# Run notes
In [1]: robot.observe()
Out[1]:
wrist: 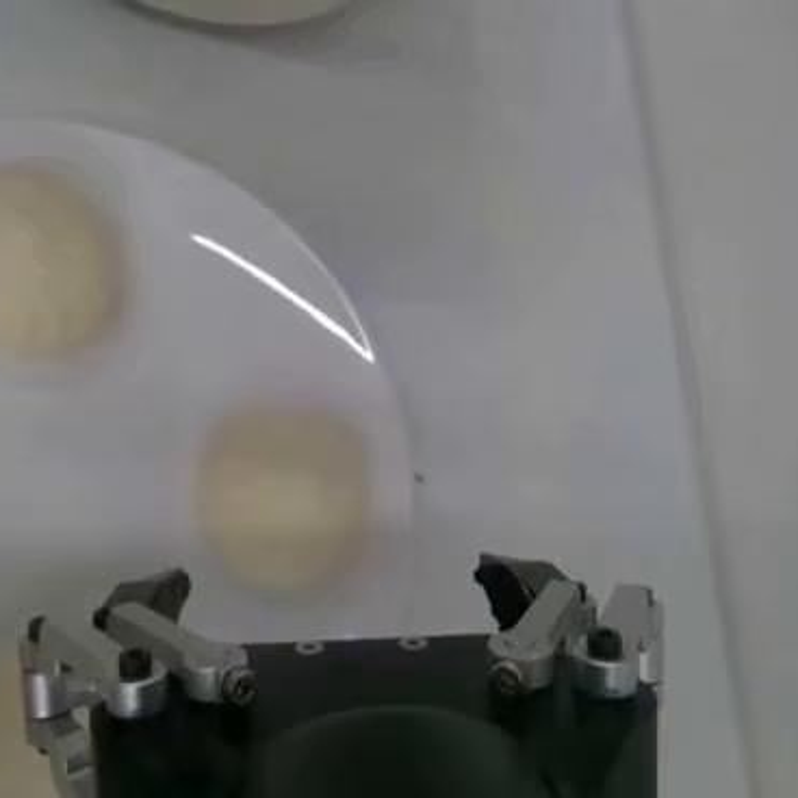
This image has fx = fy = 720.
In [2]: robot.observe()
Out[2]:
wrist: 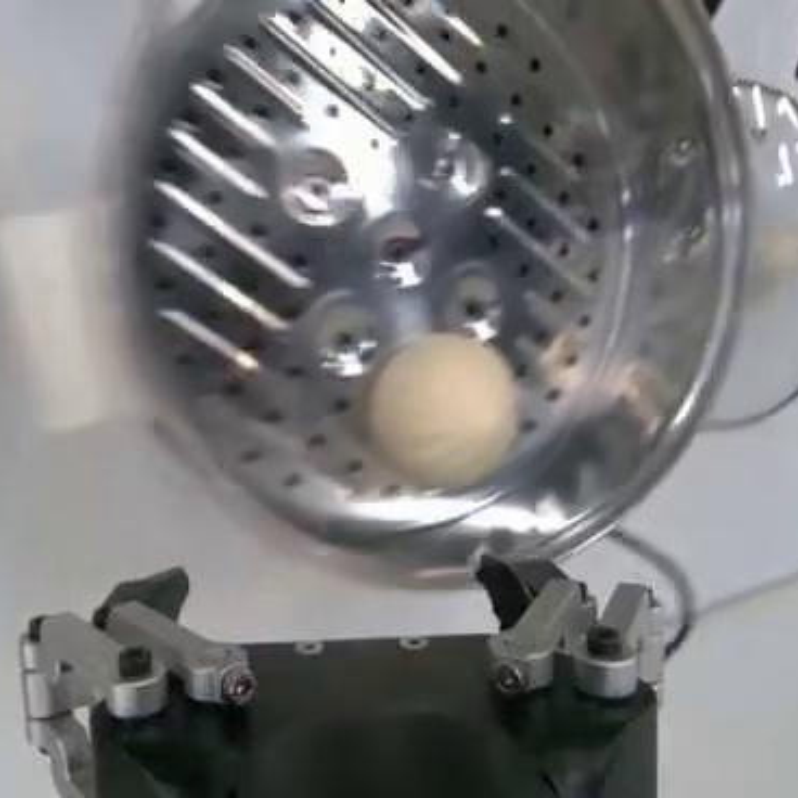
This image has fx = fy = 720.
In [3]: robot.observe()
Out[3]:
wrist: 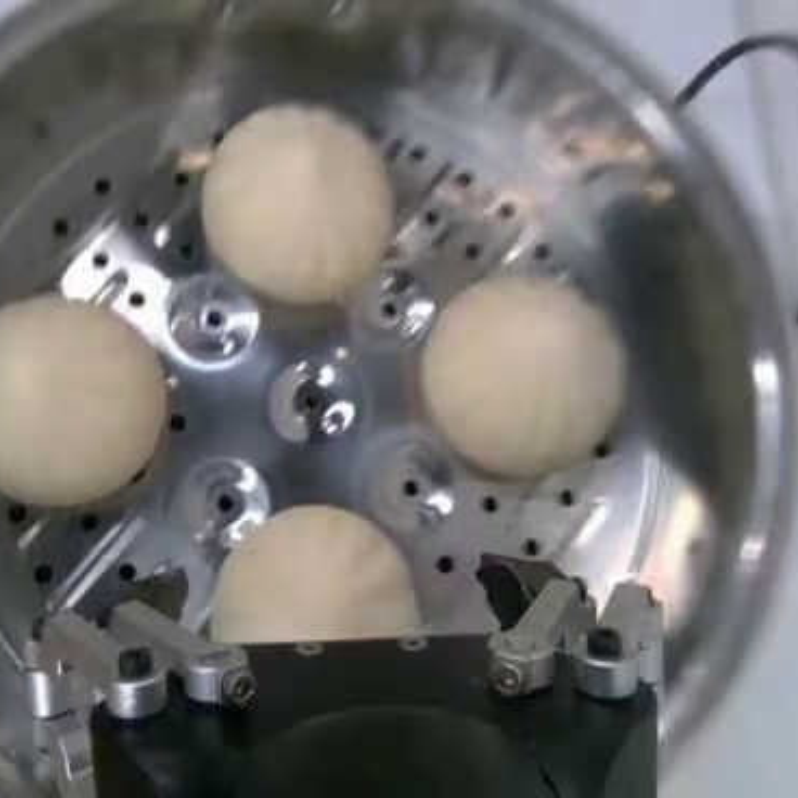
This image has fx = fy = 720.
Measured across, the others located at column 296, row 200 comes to 7 cm.
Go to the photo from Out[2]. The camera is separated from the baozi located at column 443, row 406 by 33 cm.
